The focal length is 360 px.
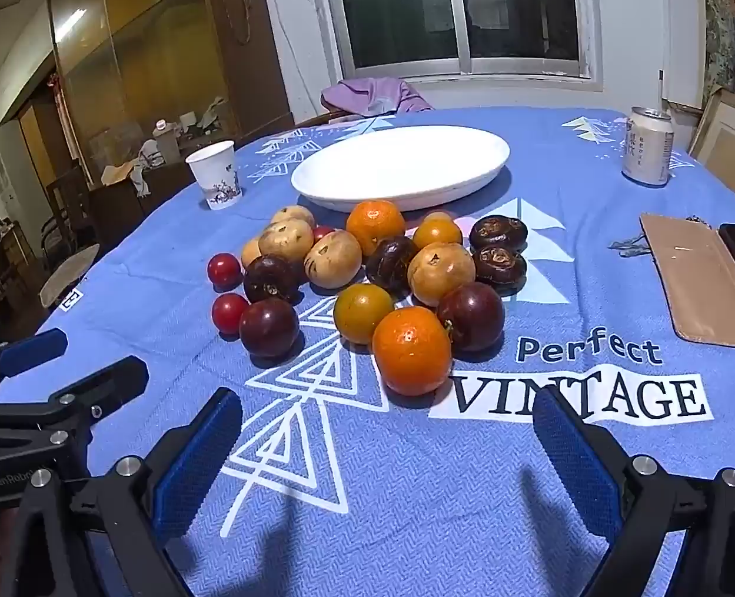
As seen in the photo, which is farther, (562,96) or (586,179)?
(562,96)

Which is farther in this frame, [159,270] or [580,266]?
[159,270]

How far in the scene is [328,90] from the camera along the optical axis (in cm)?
119.7

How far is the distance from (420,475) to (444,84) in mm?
1538

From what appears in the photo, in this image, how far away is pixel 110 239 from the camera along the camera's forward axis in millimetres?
1525

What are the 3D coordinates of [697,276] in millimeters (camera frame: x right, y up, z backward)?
(257, 15, -196)

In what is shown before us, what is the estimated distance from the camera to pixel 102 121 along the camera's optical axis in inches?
52.94

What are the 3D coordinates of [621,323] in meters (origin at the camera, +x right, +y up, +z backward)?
(0.161, -0.018, -0.191)

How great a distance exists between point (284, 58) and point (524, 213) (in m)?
1.533

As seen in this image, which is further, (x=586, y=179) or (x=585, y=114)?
(x=585, y=114)

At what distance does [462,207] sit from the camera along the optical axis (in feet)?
1.121

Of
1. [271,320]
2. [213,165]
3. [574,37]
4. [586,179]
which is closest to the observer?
[271,320]

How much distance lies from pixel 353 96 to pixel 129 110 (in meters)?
1.109

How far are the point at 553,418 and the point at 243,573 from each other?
146 mm

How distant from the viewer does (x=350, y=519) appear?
0.140 meters

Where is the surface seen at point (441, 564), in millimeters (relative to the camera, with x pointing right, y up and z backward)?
(29, -110, -118)

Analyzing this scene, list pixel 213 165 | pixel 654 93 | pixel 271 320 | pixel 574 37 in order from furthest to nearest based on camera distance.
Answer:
pixel 574 37, pixel 654 93, pixel 213 165, pixel 271 320

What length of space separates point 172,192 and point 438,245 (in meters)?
1.409

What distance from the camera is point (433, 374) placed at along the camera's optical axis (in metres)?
0.172

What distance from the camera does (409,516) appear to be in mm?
137

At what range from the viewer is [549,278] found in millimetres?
241

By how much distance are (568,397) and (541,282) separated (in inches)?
4.09

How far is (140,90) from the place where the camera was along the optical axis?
3.928 feet
